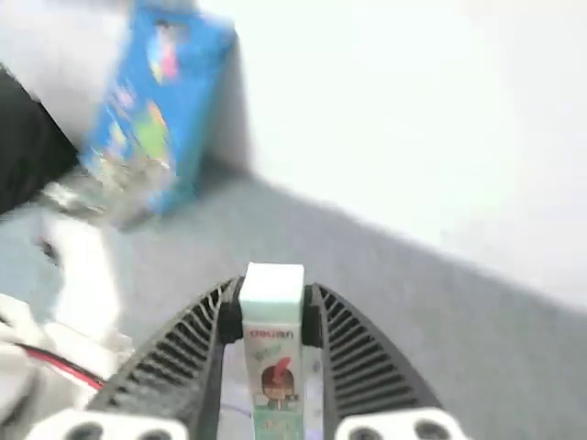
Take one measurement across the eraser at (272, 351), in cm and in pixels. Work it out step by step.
Physical size ≈ 1.7 cm
Edges: (244, 351), (301, 351)
Apparent size = 301 − 244 = 57 px
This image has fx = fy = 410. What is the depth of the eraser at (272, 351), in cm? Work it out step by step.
Depth = focal length × physical size ÷ apparent size = 410 × 1.7 ÷ 57 = 12.2 cm
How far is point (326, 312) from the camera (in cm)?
11.2
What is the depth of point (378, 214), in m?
0.568
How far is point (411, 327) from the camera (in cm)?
44.7
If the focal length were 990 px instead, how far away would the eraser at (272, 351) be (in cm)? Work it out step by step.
Depth = focal length × physical size ÷ apparent size = 990 × 1.7 ÷ 57 = 29.5 cm
